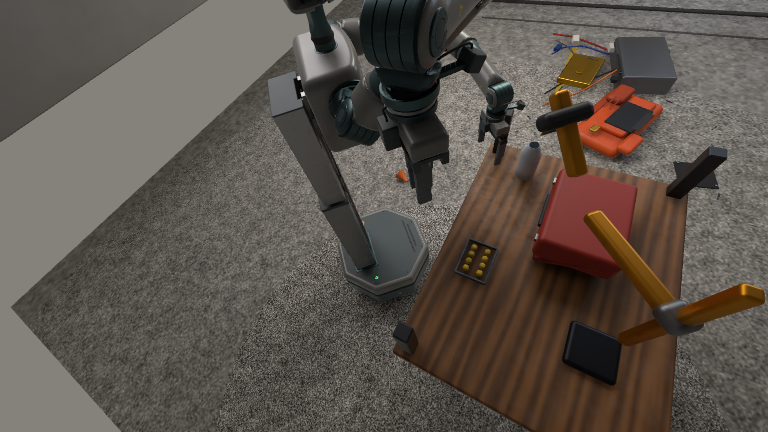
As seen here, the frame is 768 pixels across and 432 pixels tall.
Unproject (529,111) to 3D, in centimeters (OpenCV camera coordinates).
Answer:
(129.8, -93.2, 265.5)

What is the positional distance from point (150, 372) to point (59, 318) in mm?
1054

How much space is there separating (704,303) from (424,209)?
1786mm

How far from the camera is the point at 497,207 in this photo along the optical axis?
1299 mm

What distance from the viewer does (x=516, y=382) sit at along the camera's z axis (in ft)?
3.12

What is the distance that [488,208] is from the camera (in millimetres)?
1303

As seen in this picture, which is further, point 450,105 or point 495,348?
point 450,105

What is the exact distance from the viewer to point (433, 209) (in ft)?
7.46

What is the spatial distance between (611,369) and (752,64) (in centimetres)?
340.3

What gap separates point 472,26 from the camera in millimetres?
3546

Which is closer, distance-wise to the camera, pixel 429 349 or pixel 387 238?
pixel 429 349

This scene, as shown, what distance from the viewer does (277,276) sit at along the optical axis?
2183 millimetres

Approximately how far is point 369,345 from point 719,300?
1615 mm

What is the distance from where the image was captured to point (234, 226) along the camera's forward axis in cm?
250.2

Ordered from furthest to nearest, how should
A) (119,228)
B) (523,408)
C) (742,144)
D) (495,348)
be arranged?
1. (119,228)
2. (742,144)
3. (495,348)
4. (523,408)

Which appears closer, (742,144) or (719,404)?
(719,404)

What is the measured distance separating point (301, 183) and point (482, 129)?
1894 mm

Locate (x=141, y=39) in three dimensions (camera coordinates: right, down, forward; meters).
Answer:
(-1.575, -1.146, 1.933)

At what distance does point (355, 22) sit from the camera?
1025 mm

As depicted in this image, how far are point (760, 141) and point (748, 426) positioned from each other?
196.6 cm

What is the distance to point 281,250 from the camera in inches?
90.48

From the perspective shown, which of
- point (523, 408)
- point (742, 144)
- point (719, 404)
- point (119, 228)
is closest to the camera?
point (523, 408)

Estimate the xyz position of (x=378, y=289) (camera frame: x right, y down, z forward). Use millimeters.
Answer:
(-32, 430, 1743)
